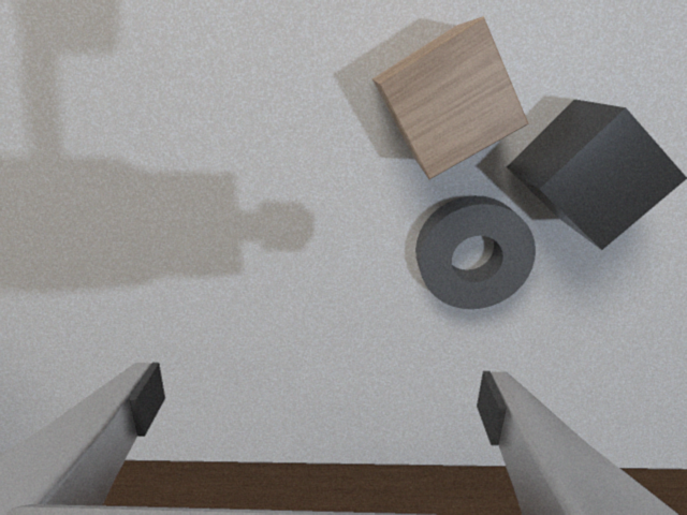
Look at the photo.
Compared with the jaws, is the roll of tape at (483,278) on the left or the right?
right
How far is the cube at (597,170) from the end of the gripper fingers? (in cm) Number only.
17.8
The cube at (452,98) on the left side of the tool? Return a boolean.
false
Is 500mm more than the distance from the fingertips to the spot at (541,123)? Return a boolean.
true
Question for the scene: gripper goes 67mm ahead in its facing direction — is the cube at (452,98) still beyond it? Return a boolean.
true
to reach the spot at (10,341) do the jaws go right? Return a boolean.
false
